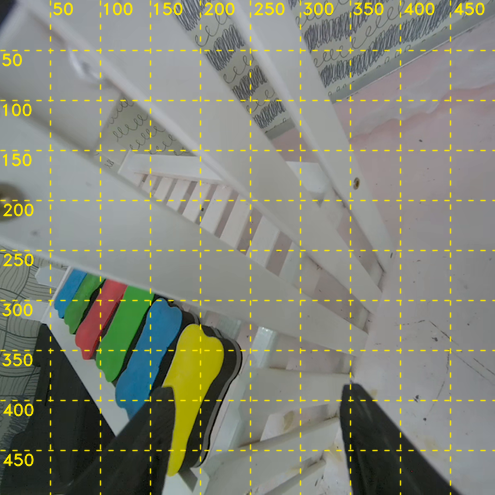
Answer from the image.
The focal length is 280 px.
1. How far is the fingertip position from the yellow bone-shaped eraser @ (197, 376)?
7.6 cm
